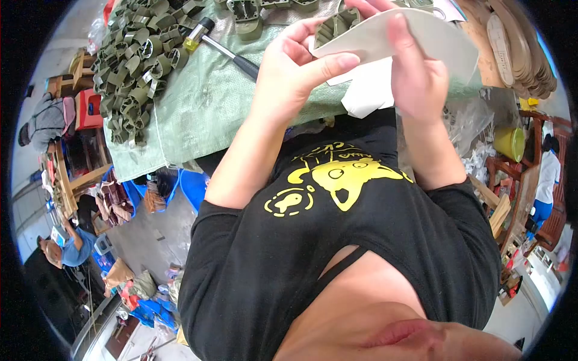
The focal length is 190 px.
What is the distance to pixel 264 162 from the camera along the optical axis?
0.253 metres

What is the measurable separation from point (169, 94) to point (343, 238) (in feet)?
1.466

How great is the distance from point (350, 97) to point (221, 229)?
1.013 ft

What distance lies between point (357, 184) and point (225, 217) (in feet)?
0.618

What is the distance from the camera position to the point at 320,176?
25.8 cm

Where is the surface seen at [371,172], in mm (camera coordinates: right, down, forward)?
(99, -13, 230)

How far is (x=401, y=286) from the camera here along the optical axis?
135mm

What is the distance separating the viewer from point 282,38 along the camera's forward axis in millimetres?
137

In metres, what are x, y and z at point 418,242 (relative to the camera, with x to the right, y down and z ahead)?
(0.124, 0.061, 0.150)

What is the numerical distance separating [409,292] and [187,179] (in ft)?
4.210

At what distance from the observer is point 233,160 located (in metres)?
0.247

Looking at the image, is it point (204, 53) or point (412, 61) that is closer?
point (412, 61)

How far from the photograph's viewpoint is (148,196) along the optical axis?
1.095 metres

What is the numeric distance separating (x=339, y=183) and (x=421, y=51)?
184mm

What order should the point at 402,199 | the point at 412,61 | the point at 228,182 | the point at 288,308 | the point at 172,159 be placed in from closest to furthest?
1. the point at 412,61
2. the point at 288,308
3. the point at 402,199
4. the point at 228,182
5. the point at 172,159

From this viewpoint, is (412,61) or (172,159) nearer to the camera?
(412,61)

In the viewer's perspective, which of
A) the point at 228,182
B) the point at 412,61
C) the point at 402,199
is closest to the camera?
the point at 412,61

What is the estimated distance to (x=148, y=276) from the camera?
182.9 cm

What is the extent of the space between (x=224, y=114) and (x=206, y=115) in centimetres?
4.2

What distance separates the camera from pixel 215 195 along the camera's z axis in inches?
11.39

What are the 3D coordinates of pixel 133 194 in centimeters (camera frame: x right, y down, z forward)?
(-156.9, 11.9, 127.9)

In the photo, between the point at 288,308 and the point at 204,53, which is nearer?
the point at 288,308

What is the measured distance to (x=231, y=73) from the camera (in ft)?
0.997
